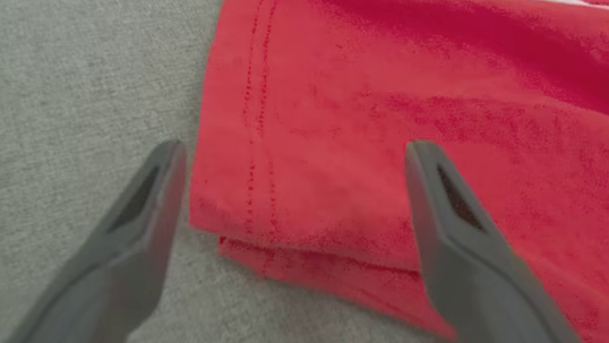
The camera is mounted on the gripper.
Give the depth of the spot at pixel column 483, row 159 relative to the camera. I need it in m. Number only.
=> 0.154
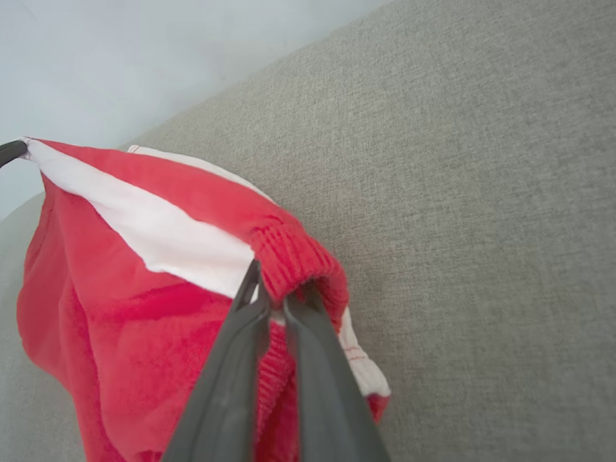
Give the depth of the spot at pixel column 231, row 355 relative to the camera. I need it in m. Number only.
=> 0.065
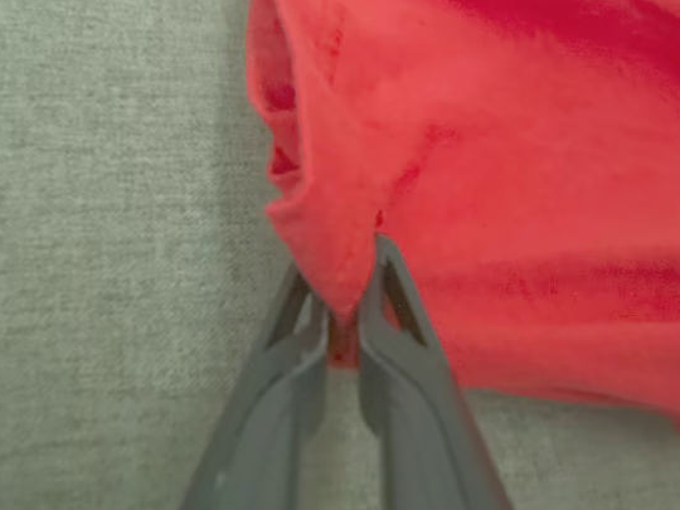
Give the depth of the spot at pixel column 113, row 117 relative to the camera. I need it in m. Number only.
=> 0.122
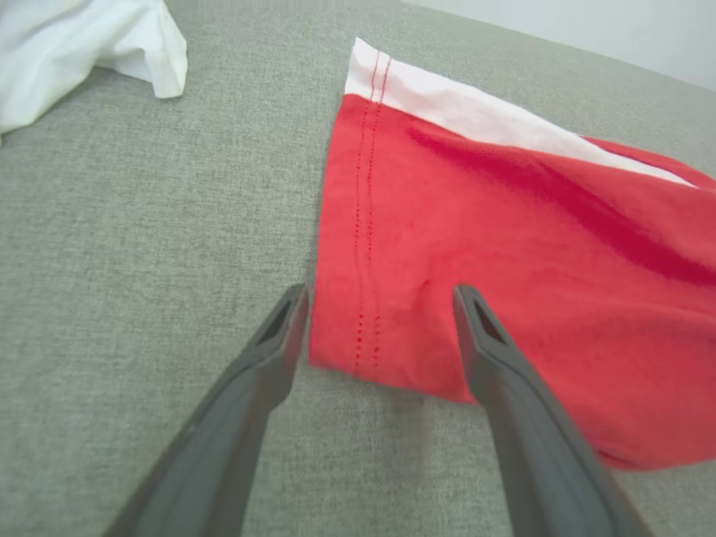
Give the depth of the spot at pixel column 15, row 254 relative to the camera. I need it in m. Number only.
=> 0.114
